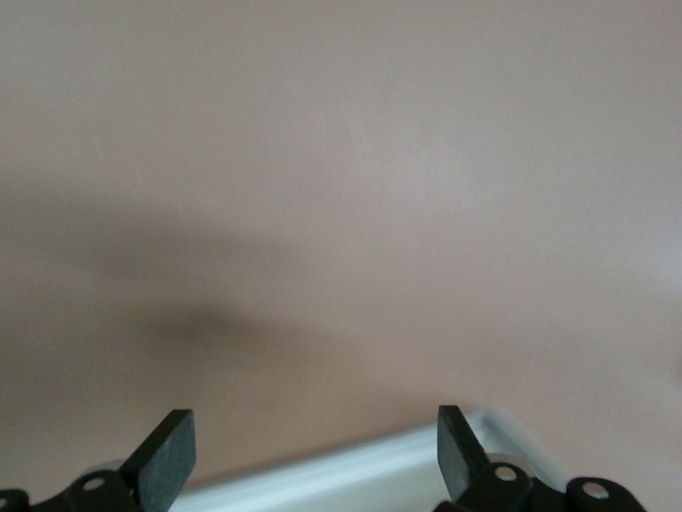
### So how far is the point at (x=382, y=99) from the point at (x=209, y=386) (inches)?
That's roughly 9.6 in.

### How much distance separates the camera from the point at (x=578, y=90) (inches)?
12.1 in from the camera.

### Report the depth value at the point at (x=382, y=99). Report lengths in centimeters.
Looks like 28.8 cm.

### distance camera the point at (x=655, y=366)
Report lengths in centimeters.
It's 36.7 cm away.

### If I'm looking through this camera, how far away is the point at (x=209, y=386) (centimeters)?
Close to 30.9 cm.

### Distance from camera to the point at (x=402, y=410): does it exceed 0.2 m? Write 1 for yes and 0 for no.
1

